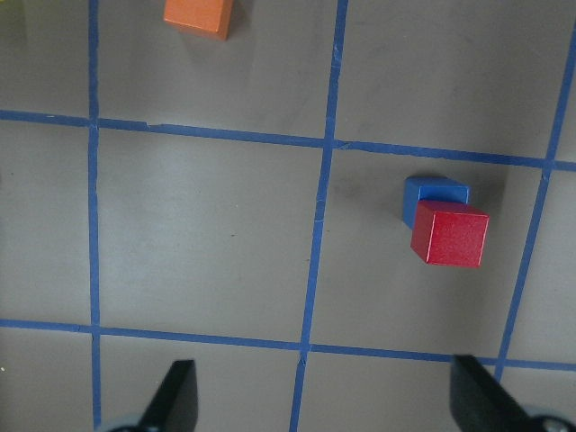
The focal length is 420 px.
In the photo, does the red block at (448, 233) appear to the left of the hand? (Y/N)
N
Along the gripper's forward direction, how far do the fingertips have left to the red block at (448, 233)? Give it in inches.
roughly 8.1 in
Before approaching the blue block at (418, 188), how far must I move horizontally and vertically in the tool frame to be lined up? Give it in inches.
right by 4.4 in / up by 2.2 in
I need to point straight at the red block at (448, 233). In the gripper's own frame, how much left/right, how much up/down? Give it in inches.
right by 4.9 in / up by 0.8 in
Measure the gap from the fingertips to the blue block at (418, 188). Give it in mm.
roughly 280 mm
